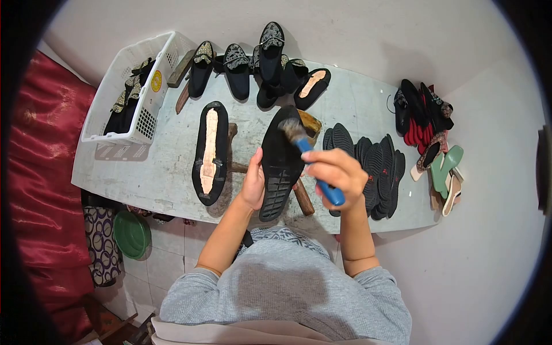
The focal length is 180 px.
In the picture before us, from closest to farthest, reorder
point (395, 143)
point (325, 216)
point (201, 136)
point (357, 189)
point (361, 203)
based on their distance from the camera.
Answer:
1. point (357, 189)
2. point (361, 203)
3. point (201, 136)
4. point (325, 216)
5. point (395, 143)

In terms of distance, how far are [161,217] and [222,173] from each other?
1.078m

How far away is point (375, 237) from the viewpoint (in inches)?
39.15

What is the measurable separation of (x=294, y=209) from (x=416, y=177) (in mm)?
564

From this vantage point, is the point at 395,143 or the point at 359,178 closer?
the point at 359,178

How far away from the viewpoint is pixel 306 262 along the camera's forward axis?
0.273 meters

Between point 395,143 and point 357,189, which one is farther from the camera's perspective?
point 395,143

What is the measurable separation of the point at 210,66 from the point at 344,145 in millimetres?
573

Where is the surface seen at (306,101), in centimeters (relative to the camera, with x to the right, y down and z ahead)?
(9.2, -23.7, 57.5)

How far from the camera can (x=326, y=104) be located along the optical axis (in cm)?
61.9

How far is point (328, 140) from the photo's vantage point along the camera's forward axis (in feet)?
1.839

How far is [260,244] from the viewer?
0.335 meters

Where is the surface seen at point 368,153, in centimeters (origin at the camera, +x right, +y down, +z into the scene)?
(29.5, -5.8, 54.2)

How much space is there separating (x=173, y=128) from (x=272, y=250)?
526 millimetres

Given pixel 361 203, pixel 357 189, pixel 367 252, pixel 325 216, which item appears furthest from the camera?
pixel 325 216

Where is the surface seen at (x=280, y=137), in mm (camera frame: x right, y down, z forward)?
(1, -54, 288)

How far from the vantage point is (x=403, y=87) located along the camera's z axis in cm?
61.9

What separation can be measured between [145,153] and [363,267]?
749 mm

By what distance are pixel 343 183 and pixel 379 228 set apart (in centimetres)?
51.2

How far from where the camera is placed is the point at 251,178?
0.289m

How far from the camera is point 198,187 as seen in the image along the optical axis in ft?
1.247

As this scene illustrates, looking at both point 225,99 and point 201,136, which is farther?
point 225,99

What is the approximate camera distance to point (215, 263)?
0.311 m
